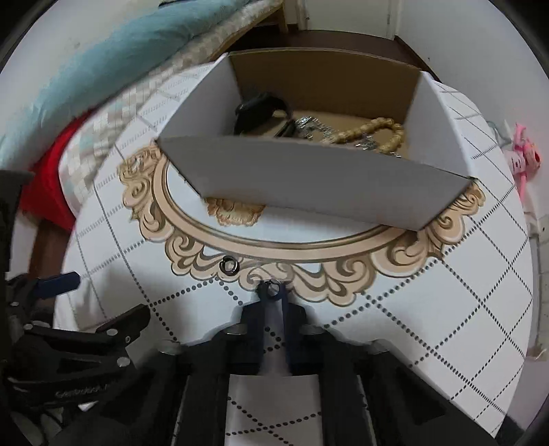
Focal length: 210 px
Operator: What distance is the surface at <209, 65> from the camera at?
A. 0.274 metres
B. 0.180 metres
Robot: A
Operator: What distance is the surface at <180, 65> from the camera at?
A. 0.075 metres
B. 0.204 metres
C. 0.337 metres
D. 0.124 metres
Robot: C
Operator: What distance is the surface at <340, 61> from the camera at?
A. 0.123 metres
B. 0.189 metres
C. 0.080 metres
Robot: A
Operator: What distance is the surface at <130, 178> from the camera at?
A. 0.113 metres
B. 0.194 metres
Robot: B
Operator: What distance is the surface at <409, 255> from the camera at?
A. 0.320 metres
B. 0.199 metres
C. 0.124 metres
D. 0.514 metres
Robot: C
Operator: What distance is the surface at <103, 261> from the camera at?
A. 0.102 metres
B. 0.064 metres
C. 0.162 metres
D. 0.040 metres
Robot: C
